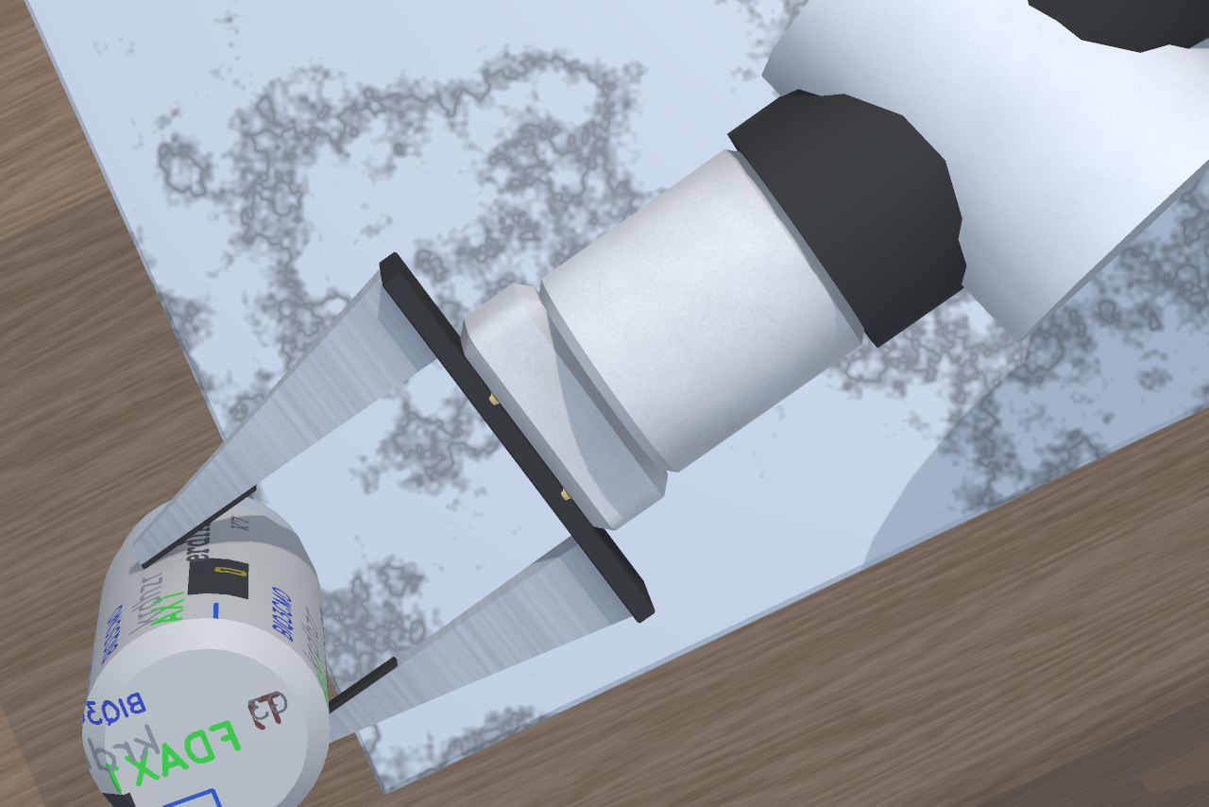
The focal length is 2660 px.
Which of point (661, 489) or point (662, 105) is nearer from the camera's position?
point (661, 489)

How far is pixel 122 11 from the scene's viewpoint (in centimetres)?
112.8

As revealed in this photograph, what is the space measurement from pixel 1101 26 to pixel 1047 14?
0.014m

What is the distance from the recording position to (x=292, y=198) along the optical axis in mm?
1116

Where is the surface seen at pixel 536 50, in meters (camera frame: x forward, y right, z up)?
(1.115, -0.029, 0.148)

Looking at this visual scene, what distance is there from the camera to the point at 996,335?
42.95 inches

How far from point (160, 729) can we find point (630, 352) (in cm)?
15.6

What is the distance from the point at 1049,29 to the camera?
2.217ft

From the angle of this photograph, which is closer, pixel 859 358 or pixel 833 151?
pixel 833 151

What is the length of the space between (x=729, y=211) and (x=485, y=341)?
74mm

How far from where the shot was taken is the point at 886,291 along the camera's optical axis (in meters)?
0.699

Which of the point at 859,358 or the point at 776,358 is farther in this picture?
the point at 859,358

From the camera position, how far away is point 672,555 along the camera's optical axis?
1091mm

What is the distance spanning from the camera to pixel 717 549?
109.0 cm

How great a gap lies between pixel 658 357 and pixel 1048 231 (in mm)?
106

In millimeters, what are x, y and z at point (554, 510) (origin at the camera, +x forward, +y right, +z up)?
(728, -14, -29)

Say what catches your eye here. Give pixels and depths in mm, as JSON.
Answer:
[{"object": "jar", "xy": [210, 670], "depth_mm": 681}]

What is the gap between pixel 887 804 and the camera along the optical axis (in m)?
1.673
